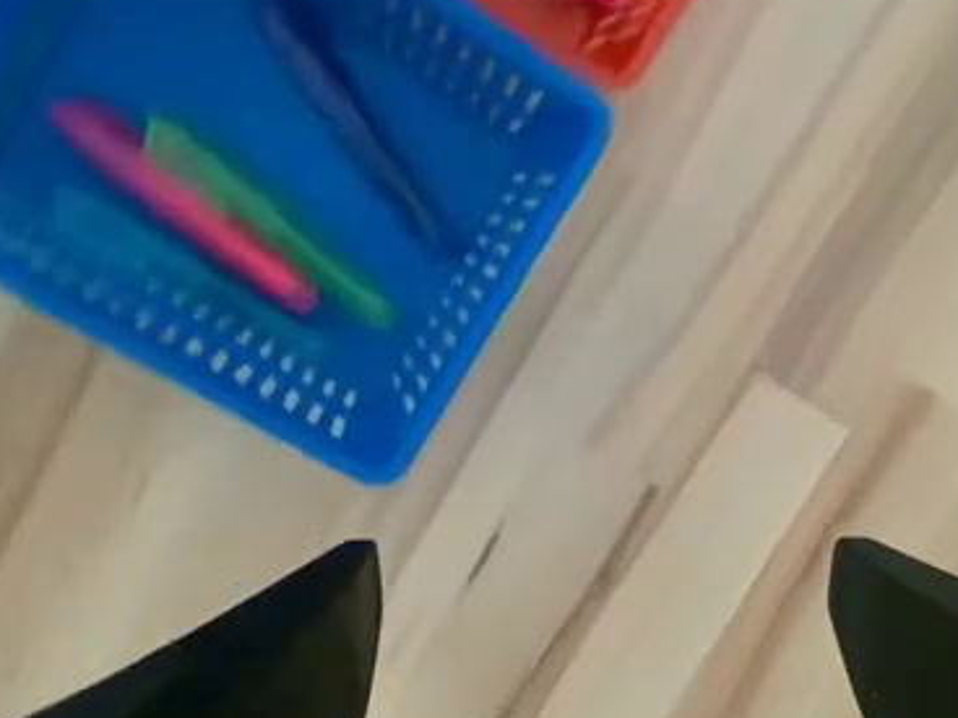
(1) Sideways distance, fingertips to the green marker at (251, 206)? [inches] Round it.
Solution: Left 4 inches.
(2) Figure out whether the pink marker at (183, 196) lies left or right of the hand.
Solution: Left.
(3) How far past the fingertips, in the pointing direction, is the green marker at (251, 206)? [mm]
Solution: 150 millimetres.
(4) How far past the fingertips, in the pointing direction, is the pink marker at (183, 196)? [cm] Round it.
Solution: 15 centimetres.
